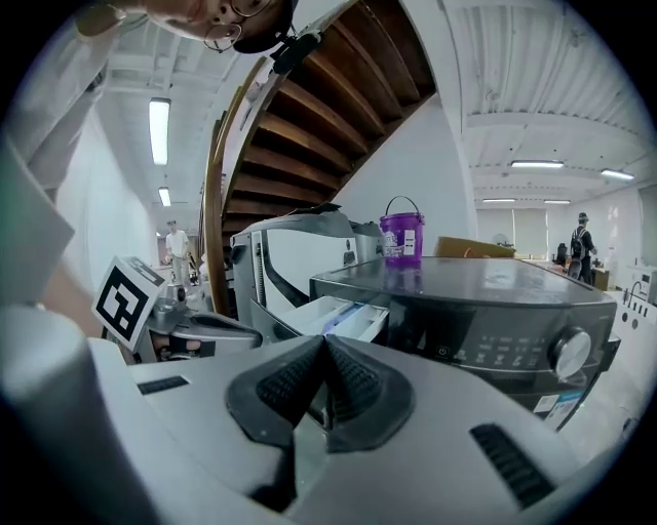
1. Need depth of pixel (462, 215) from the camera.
45.8 inches
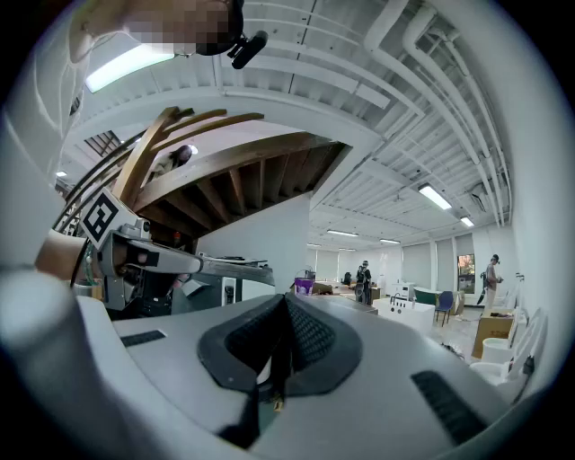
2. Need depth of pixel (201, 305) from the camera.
24.2 inches
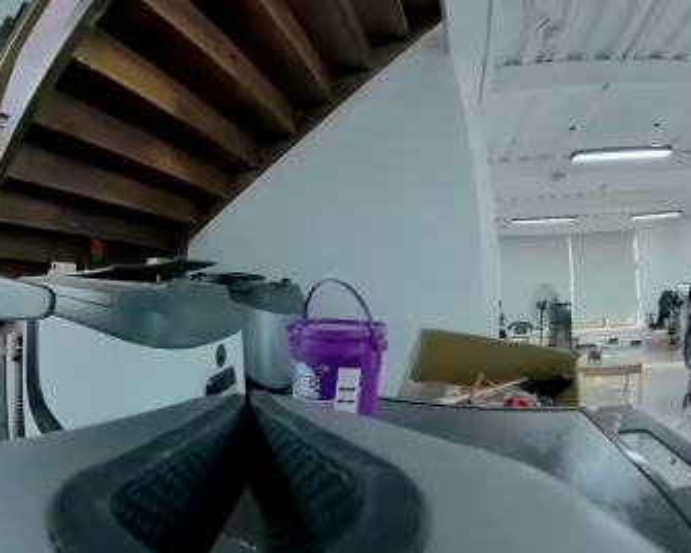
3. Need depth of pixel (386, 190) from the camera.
62.7 inches
